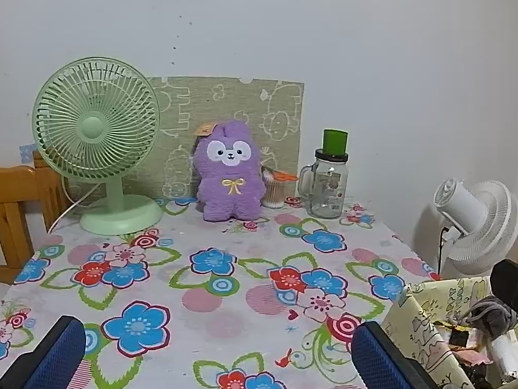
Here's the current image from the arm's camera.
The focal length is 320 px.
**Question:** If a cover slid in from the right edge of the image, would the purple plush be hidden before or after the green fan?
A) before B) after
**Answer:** A

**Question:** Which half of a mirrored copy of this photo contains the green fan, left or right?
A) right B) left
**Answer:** A

